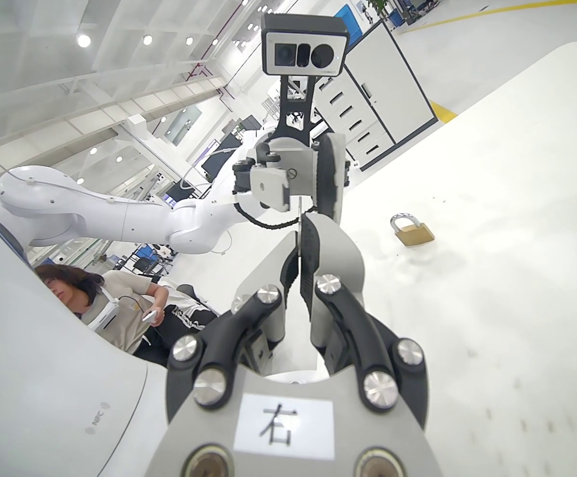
<question>Is the gap between the camera and point (x=379, y=175) smaller than 0.9 feet? (Y/N)</question>
<answer>N</answer>
<question>Find any lock. Give the pixel, then the depth in feet.</question>
<answer>(x=414, y=232), 1 foot</answer>
